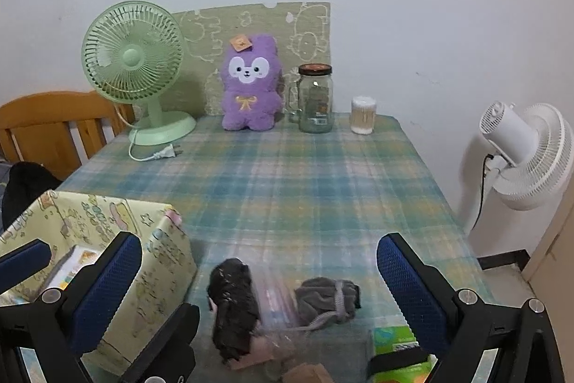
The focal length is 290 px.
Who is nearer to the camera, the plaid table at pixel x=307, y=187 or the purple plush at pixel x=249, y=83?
I'd say the plaid table.
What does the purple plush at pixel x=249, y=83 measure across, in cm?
12.9 cm, roughly.
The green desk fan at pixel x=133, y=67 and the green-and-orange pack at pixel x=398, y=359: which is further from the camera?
The green desk fan, I'd say.
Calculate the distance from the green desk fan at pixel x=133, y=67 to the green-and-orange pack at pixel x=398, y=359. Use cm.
Close to 59.6 cm.
